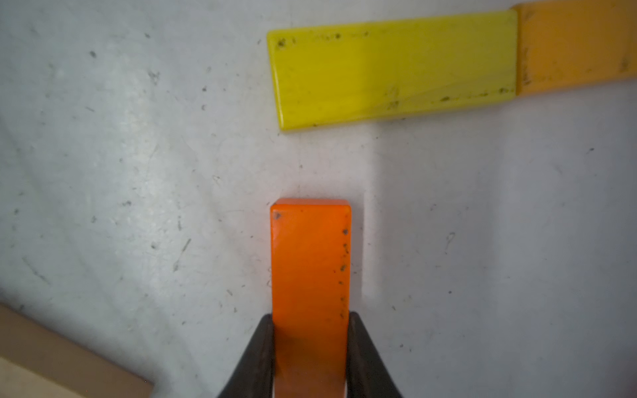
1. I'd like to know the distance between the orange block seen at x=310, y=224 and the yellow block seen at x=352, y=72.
approx. 49 mm
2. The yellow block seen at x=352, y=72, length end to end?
approx. 87 mm
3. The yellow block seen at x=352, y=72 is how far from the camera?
approx. 74 mm
